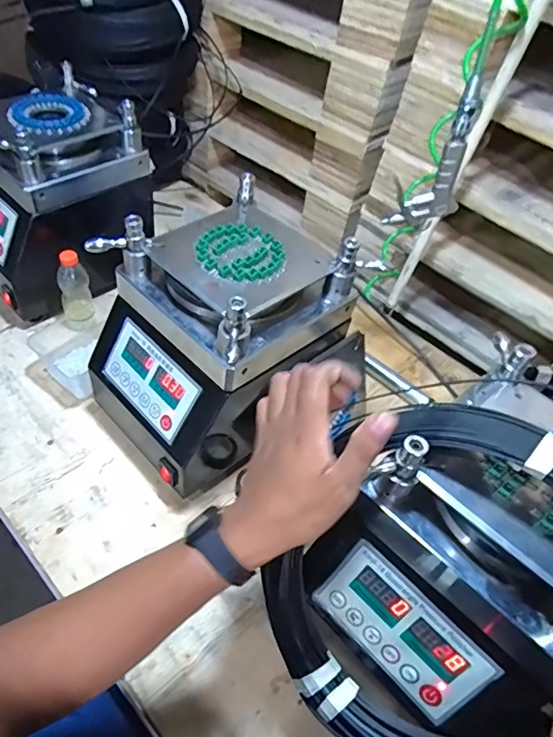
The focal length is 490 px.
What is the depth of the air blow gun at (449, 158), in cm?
62.5
